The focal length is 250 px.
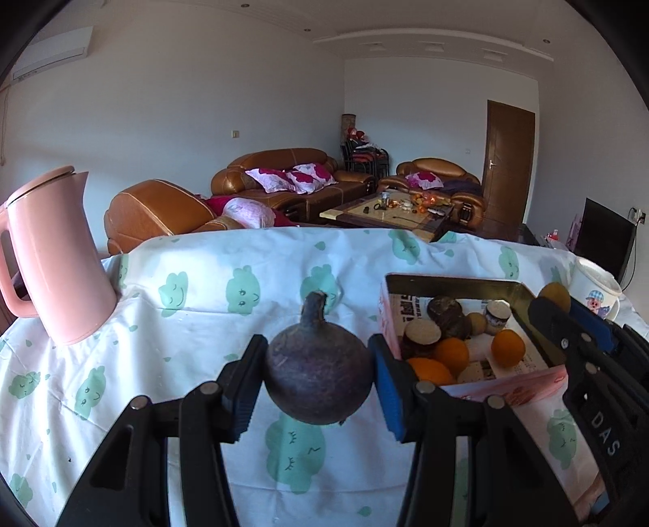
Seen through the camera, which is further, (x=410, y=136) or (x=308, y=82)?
(x=410, y=136)

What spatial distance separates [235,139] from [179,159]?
2.429 feet

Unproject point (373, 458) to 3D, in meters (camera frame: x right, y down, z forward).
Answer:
(0.039, 0.125, 0.135)

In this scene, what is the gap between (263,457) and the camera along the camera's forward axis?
13.5 centimetres

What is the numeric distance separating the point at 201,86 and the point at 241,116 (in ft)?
2.162

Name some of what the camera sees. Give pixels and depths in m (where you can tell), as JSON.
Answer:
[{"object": "pink kettle", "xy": [57, 260]}, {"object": "tablecloth", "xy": [183, 324], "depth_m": 0.255}]

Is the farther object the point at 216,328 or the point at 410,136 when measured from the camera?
the point at 410,136

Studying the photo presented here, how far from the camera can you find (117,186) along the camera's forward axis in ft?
5.009

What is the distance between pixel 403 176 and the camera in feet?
11.440

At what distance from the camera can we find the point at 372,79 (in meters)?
3.372

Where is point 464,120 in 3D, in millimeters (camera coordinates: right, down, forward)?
(2455, -2613, 2979)

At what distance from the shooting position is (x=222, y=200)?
52.16 inches

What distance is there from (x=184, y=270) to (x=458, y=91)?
470.9cm

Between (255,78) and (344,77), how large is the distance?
227.6cm

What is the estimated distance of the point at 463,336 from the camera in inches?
8.32

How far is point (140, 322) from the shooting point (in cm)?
23.8

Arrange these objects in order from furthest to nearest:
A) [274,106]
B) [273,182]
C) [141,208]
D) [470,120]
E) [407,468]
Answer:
1. [470,120]
2. [274,106]
3. [273,182]
4. [141,208]
5. [407,468]

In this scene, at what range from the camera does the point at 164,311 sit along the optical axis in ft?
0.895
